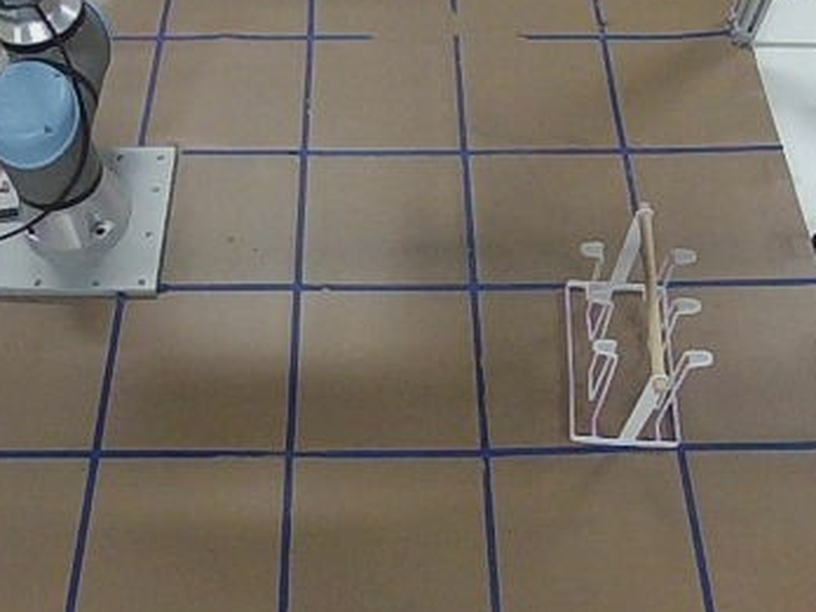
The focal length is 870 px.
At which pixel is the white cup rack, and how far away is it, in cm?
(627, 371), 111.0 cm
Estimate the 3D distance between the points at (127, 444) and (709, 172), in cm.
89.9
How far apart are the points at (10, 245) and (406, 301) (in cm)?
55.2
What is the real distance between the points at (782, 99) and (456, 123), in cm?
57.4
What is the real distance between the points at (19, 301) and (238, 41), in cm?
55.4
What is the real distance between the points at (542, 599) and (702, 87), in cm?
84.4
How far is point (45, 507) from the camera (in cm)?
103.0
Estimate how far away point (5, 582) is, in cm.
98.5
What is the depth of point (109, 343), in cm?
114.0
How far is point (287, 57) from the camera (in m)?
1.40
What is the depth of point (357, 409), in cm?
109.1
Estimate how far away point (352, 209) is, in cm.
124.5
